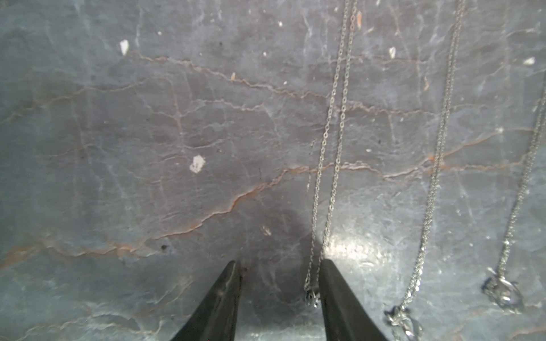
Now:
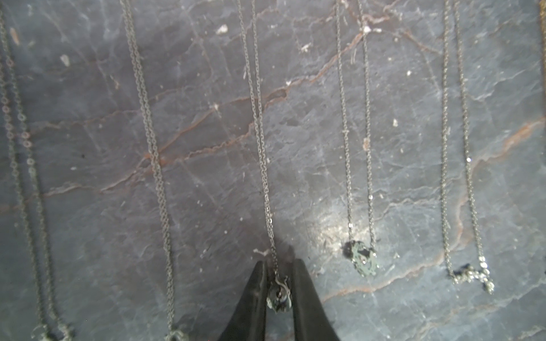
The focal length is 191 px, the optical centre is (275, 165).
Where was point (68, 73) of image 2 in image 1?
[391, 65]
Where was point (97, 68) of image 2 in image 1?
[416, 67]
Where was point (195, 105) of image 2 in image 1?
[484, 123]
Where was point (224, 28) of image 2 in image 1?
[532, 60]
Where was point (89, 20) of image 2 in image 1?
[423, 22]
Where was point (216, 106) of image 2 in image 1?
[501, 129]
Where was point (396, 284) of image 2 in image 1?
out of view
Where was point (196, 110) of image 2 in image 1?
[484, 128]
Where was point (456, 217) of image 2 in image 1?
out of view
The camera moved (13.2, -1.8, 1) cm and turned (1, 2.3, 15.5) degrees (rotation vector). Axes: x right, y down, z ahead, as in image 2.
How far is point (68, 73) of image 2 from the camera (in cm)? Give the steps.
In image 1: (391, 65)
Lens distortion: small, but non-square pixels can throw off triangulation
Estimated depth ≈ 8.5 cm
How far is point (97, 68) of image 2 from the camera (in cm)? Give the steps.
In image 1: (416, 67)
Lens distortion: small, but non-square pixels can throw off triangulation
Estimated depth ≈ 8.6 cm
